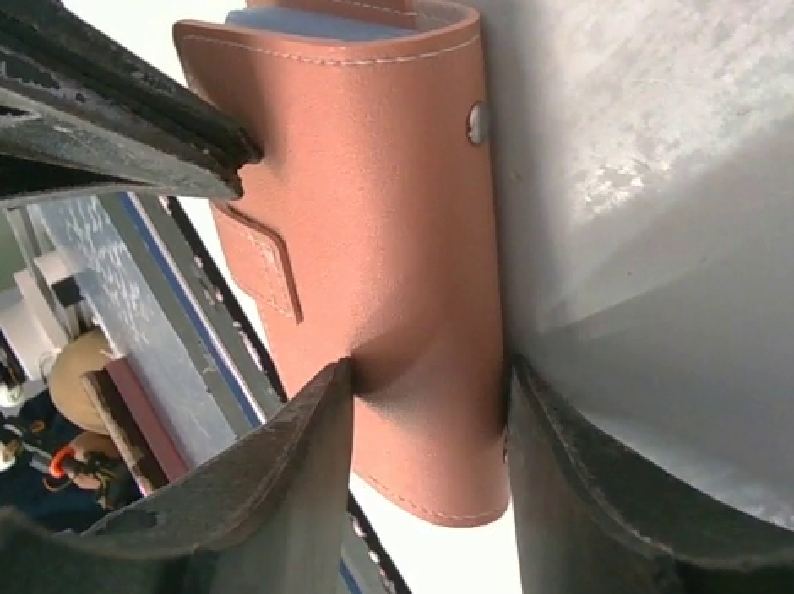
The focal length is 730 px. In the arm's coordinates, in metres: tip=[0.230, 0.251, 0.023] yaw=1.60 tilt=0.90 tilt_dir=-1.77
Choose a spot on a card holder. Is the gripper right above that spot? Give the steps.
Card holder: pixel (345, 70)
Going straight down, the gripper lands at: (430, 376)
Error right in the image ≈ -0.008 m
Error up in the image ≈ 0.065 m
Image right, in the arm's axes = (cos(yaw), sin(yaw)) = (cos(1.60), sin(1.60)) = (-0.029, 1.000)
Image up, in the arm's axes = (-sin(yaw), cos(yaw)) = (-1.000, -0.029)
Move = error right × image right + error up × image up = -0.008 × (-0.029, 1.000) + 0.065 × (-1.000, -0.029) = (-0.065, -0.010) m
Target = tip + move = (0.230, 0.251) + (-0.065, -0.010) = (0.165, 0.241) m
Distance to move = √((-0.065)² + (-0.010)²) = 0.066 m
Lined up (within 0.02 m)? 0.066 ≥ 0.02, so no
